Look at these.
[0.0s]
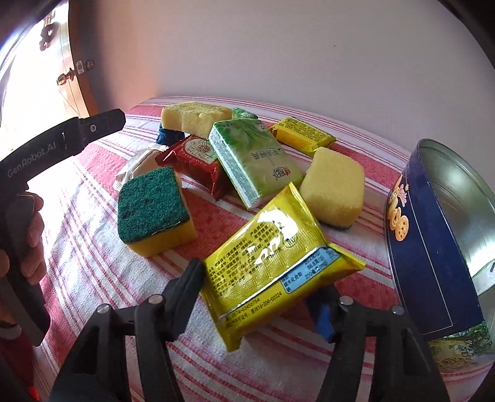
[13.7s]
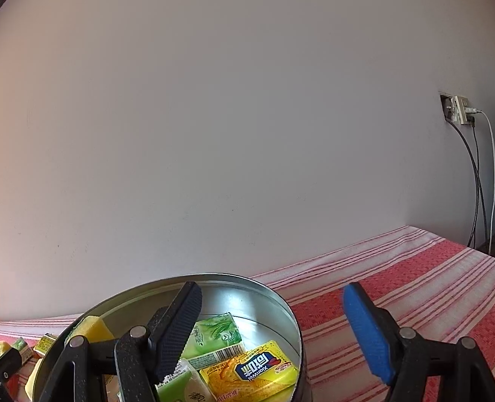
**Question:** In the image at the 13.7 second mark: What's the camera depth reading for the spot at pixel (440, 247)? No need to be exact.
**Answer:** approximately 31 cm

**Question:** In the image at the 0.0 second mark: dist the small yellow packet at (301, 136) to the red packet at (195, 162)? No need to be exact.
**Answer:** approximately 12 cm

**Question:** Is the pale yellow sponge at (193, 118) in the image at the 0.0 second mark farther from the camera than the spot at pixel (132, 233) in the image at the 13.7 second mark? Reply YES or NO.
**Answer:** NO

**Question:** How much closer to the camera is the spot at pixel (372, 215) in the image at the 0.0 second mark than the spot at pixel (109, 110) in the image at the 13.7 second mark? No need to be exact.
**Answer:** 17 cm

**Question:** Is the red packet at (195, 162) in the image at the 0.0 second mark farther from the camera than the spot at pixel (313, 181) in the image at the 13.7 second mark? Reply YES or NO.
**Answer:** NO

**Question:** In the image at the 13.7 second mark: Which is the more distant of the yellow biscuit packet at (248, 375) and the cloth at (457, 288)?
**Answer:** the cloth

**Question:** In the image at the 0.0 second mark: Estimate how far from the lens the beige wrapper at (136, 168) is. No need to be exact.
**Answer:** approximately 16 cm

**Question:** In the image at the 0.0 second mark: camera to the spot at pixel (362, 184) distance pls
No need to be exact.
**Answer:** approximately 13 cm

